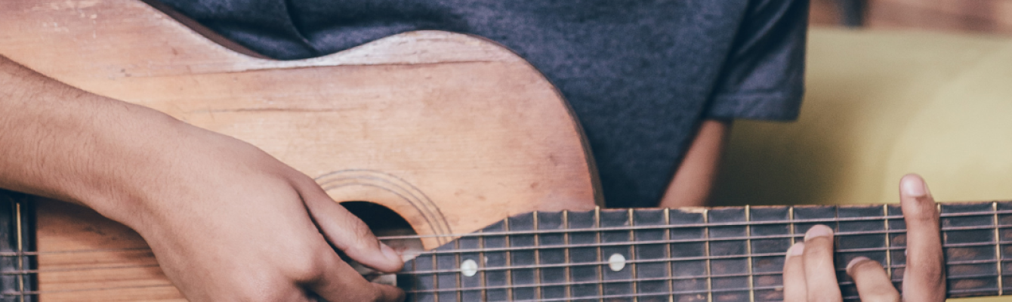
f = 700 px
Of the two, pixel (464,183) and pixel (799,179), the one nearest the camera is pixel (464,183).
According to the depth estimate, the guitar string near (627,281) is 38.9 cm from the camera.
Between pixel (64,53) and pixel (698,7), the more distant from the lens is pixel (698,7).
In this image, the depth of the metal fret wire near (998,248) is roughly 40.0 cm.
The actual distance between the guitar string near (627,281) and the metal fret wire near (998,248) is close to 21.4 cm.
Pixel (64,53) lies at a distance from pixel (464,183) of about 23.1 cm.
